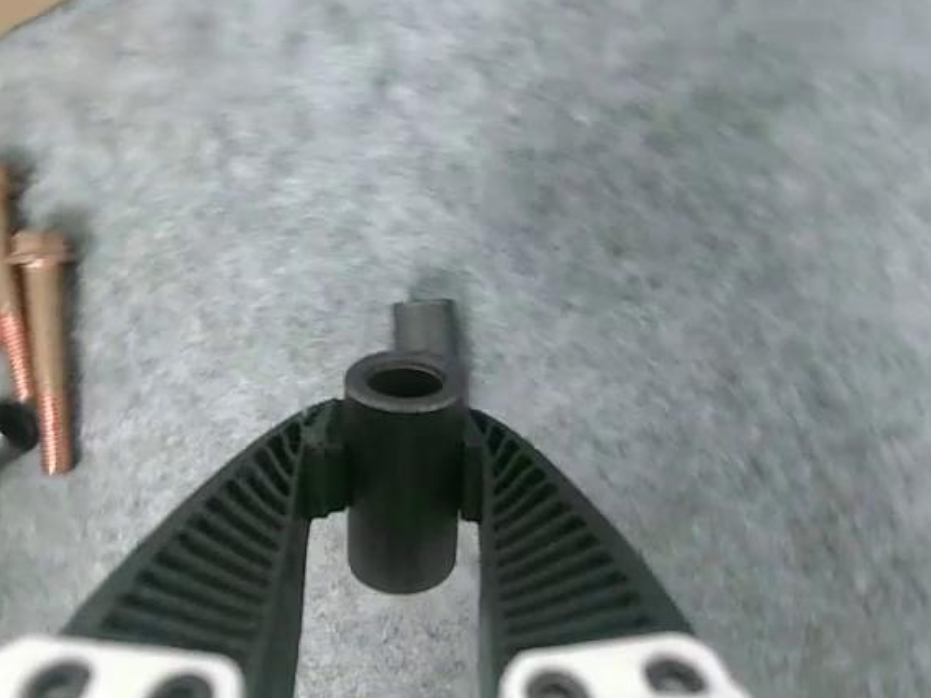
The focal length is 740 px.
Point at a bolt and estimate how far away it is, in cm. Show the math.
Location: (41, 251)
Endpoints: (38, 231), (41, 460)
Size in pixels = √((41 − 38)² + (460 − 231)²) = 229 px
Actual size ≈ 6.9 cm
Distance = focal length × actual size / size in pixels = 740 × 6.9 / 229 = 22.3 cm
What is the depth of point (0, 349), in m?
0.24
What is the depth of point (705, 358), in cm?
19.9
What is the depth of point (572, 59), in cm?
20.7
